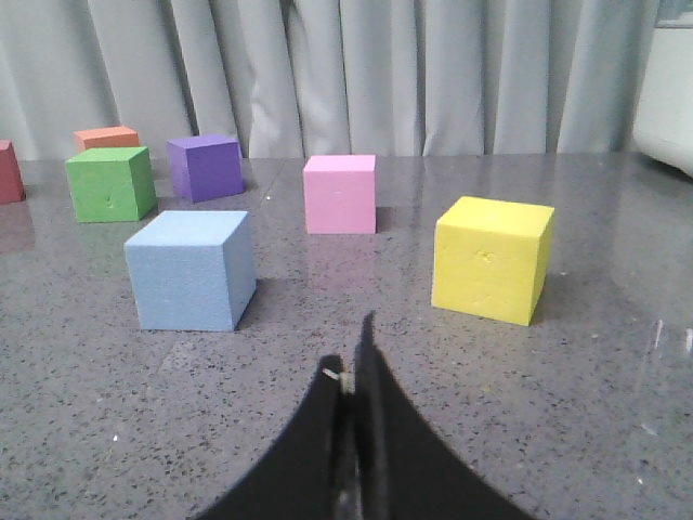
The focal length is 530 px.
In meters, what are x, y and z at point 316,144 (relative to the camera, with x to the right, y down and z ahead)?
(-0.038, -0.149, 0.772)

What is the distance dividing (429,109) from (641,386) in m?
0.537

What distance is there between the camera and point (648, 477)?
0.217 meters

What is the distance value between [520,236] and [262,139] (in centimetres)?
53.4

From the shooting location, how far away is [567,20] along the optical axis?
27.49 inches

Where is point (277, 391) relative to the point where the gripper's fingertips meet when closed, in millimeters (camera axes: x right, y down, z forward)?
(-37, 42, 157)

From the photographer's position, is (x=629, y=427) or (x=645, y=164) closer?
(x=629, y=427)

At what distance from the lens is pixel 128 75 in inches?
28.71

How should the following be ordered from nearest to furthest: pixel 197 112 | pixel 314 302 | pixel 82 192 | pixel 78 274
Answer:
pixel 314 302
pixel 78 274
pixel 82 192
pixel 197 112

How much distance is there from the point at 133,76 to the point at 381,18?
0.342 metres

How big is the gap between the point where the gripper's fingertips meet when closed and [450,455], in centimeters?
4.3

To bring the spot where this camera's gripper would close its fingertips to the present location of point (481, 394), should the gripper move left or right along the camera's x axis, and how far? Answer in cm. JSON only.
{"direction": "right", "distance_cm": 6.6}

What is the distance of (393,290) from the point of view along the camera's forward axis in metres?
0.374

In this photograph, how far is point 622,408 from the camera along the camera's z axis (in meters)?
0.255

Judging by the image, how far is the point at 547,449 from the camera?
0.233 m

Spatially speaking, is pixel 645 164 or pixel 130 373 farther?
pixel 645 164

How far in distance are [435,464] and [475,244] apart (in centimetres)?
26.0

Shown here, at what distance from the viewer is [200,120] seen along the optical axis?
0.757 m

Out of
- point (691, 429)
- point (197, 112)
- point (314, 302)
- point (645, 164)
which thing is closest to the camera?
point (691, 429)

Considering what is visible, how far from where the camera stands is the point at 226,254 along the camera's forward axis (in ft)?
1.035

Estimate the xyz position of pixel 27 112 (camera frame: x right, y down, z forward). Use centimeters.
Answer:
(-44.9, -19.2, 76.5)

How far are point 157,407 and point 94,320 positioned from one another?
11.3 cm

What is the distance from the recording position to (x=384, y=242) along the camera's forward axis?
0.461 metres

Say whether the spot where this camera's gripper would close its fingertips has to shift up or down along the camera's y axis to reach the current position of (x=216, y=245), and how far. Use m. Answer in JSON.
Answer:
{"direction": "up", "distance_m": 0.033}

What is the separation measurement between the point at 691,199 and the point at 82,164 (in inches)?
23.54

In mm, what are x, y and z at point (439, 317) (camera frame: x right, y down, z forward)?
(61, 45, 339)

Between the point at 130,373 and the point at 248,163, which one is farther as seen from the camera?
the point at 248,163
